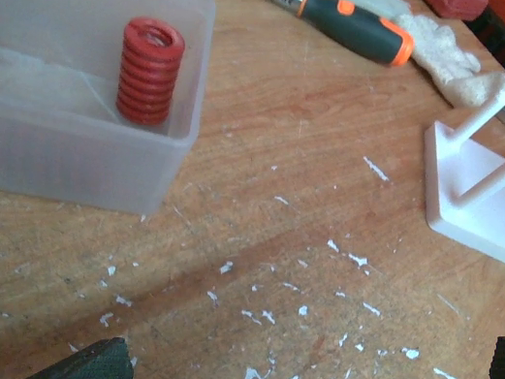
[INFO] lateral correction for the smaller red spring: left
